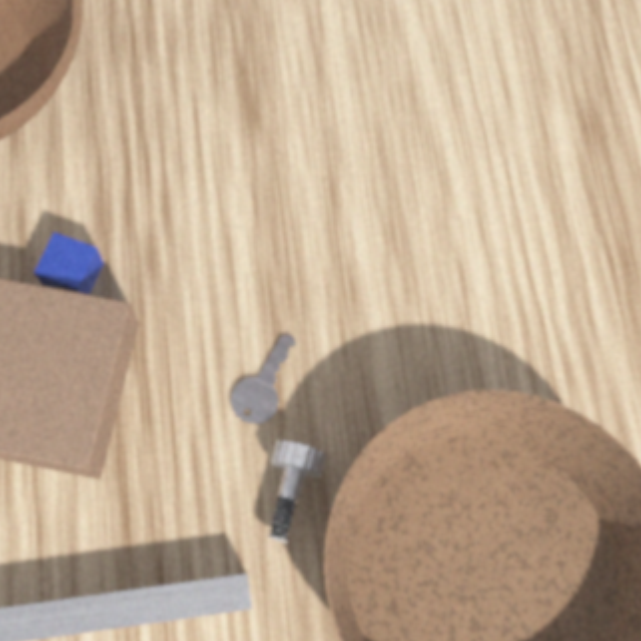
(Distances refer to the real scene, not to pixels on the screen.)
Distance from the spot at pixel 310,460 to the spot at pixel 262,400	42mm
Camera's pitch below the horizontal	72°
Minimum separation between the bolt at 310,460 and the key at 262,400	14mm
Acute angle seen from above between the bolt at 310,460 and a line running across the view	75°
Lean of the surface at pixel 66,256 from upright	90°
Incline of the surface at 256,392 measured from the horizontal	0°
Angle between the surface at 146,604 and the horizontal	0°
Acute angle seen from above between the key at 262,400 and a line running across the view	71°
